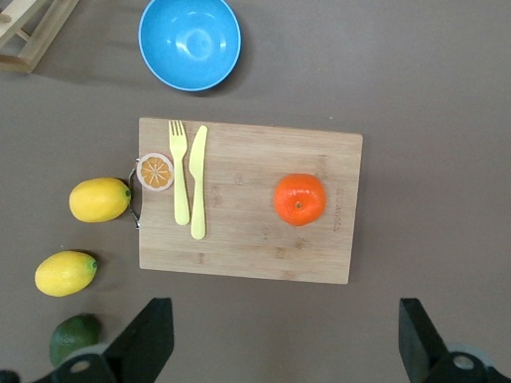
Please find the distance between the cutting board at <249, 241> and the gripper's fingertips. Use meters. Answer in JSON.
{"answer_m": 0.440}

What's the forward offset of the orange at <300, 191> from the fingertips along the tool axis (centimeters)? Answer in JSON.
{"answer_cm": 35.8}

